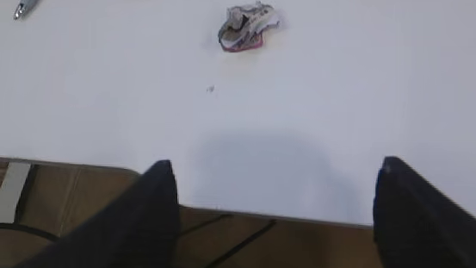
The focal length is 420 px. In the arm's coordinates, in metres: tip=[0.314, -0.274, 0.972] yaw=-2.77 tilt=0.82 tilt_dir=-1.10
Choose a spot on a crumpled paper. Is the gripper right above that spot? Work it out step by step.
Crumpled paper: at (245, 28)
Going straight down, the gripper lands at: (299, 221)
Error right in the picture ≈ -0.039 m
Error up in the picture ≈ 0.155 m
Picture right, in the arm's axes = (cos(yaw), sin(yaw)) = (cos(-2.77), sin(-2.77)) = (-0.932, -0.363)
Picture up, in the arm's axes = (-sin(yaw), cos(yaw)) = (0.363, -0.932)
Move = error right · picture right + error up · picture up = -0.039 · (-0.932, -0.363) + 0.155 · (0.363, -0.932) = (0.093, -0.130) m
New position = tip + move = (0.314, -0.274) + (0.093, -0.130) = (0.407, -0.404) m
Length of the move = √(0.093² + (-0.130)²) = 0.160 m
Lined up (within 0.02 m)? 0.160 ≥ 0.02, so no
